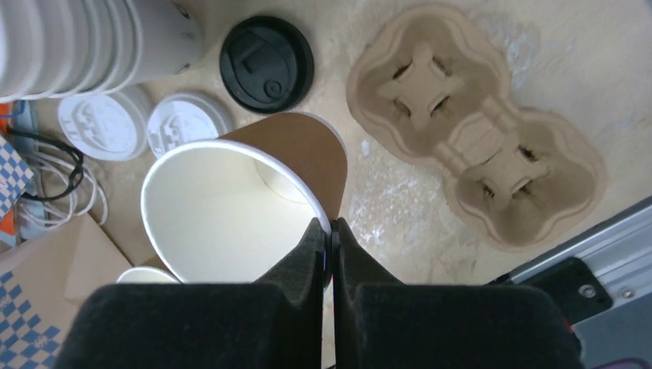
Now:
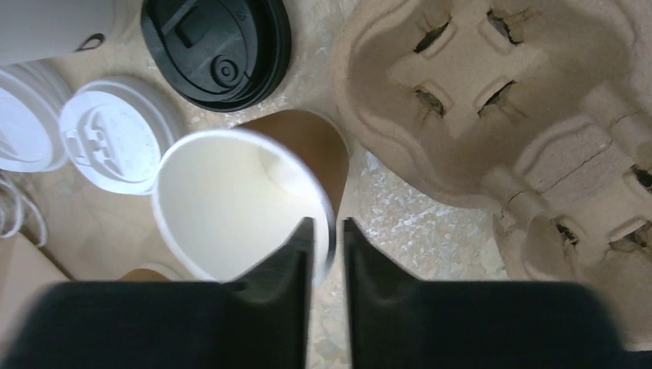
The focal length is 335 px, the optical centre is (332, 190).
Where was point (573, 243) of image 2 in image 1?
[491, 195]
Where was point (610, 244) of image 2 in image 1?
[512, 195]
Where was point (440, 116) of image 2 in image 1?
[408, 116]
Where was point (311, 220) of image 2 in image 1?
moved
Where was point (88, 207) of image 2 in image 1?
hidden
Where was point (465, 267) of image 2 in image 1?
[429, 223]
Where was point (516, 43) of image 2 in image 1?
[448, 75]
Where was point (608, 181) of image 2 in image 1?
[496, 147]
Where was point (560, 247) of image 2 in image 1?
[482, 195]
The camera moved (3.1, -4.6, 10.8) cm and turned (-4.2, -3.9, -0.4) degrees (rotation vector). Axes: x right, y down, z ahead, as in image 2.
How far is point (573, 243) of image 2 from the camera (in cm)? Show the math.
In image 1: (491, 195)
Lens distortion: small
With the camera's turn undone = (491, 195) rotated by (4.2, 3.9, 0.4) degrees = (520, 171)
Shift in y = 171 - 243 = -72 px
Pixels from centre = 171 - 190 = -19 px
Depth = (focal length * move down - pixels from centre * move ahead) / shift = (335 * (-4.6) - (-19) * 10.8) / (-72) = (-1541 - (-205.2)) / (-72) = -1335.8 / (-72) = 18.6 cm
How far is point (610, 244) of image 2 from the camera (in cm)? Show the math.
In image 1: (512, 195)
Lens distortion: small
With the camera's turn undone = (512, 195) rotated by (4.2, 3.9, 0.4) degrees = (543, 172)
Shift in y = 172 - 244 = -72 px
Pixels from centre = 172 - 190 = -18 px
Depth = (focal length * move down - pixels from centre * move ahead) / shift = (335 * (-4.6) - (-18) * 10.8) / (-72) = (-1541 - (-194.4)) / (-72) = -1346.6 / (-72) = 18.7 cm
